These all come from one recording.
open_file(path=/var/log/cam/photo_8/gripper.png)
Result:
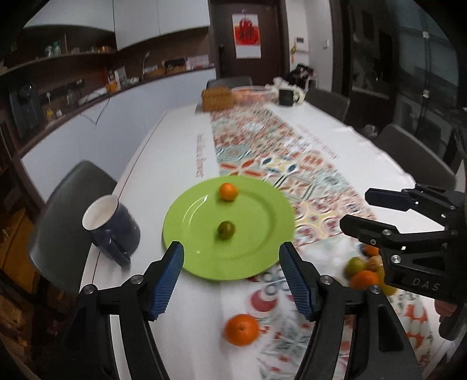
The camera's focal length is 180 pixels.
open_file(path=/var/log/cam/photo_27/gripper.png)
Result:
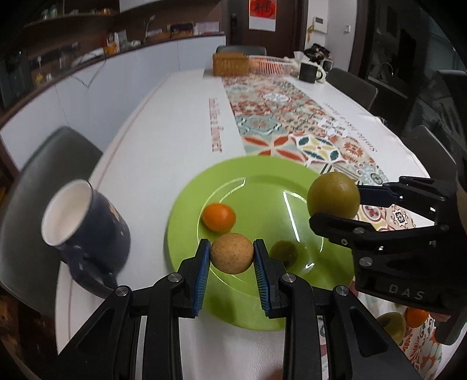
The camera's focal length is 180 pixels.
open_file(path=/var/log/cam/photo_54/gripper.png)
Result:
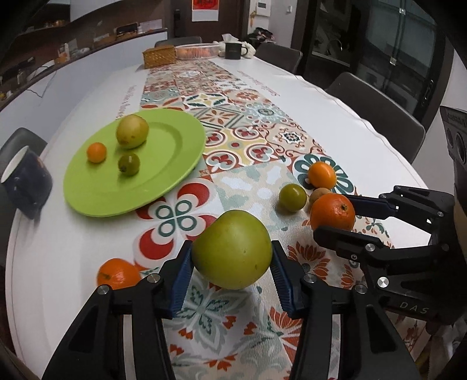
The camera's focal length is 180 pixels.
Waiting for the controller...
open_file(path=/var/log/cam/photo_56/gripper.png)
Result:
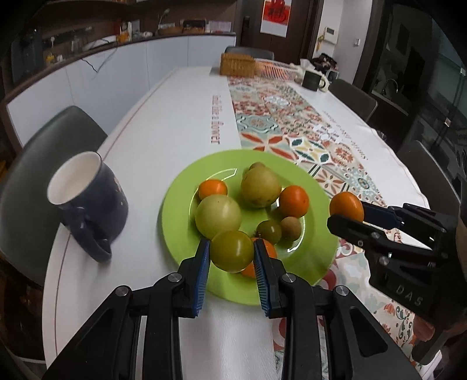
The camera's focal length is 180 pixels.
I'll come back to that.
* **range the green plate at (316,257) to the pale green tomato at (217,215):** 11.9 cm
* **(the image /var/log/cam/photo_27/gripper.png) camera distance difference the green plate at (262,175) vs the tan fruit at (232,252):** 13.4 cm
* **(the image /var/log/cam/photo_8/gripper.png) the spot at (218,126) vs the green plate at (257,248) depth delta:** 40.3 cm
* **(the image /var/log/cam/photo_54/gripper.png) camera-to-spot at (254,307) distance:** 12.7 cm
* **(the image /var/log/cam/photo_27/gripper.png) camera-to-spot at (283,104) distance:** 44.8 cm
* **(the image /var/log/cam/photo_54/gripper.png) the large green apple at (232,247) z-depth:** 8.4 cm
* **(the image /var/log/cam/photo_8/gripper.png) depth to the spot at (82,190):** 35.2 cm
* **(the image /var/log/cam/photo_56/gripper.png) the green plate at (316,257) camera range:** 17.9 cm
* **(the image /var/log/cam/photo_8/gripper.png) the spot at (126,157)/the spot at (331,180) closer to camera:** the spot at (331,180)
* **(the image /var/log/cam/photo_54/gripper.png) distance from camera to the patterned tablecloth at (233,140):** 25.3 cm
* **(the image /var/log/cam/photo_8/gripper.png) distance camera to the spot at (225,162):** 45.6 cm
